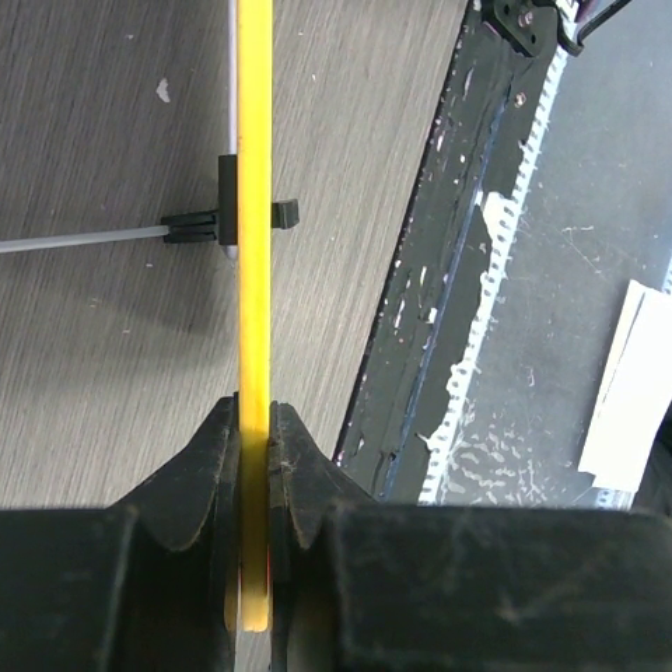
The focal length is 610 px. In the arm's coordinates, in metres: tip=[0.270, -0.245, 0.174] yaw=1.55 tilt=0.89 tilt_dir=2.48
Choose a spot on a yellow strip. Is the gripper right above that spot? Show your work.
Yellow strip: pixel (251, 199)
Going straight down, the gripper lands at: (48, 322)
Offset right in the picture ~ -0.021 m (measured in the arm's xy plane; from this camera angle, the point appears right of the landing spot)
Offset up in the picture ~ 0.051 m
Picture right, in the arm's axes = (cos(yaw), sin(yaw)) = (cos(1.55), sin(1.55)) = (0.021, 1.000)
Picture up, in the arm's axes = (-sin(yaw), cos(yaw)) = (-1.000, 0.021)
Move = offset right * picture right + offset up * picture up = -0.021 * (0.021, 1.000) + 0.051 * (-1.000, 0.021) = (-0.051, -0.020) m
Goal = tip + move = (0.270, -0.245) + (-0.051, -0.020) = (0.219, -0.265) m
Distance to move = sqrt((-0.051)**2 + (-0.020)**2) = 0.055 m
Lined up (within 0.02 m)? 0.055 >= 0.02, so no
